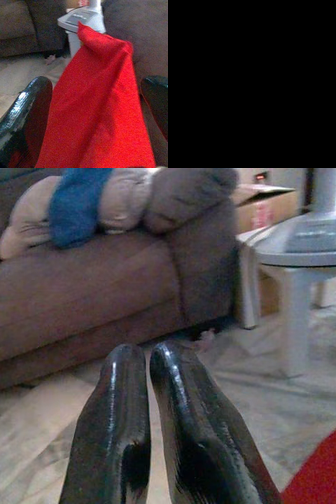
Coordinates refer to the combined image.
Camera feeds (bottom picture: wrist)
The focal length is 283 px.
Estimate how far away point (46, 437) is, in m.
0.888
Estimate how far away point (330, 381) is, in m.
0.791
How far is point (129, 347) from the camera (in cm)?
9.3
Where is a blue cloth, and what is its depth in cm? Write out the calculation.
Location: (78, 203)
Edge pixels: (51, 198), (98, 210)
Size in the image = √((98 - 51)² + (210 - 198)²) = 49 px
Actual size ≈ 14.6 cm
Depth = focal length · actual size / size in the image = 283 · 14.6 / 49 = 84.3 cm
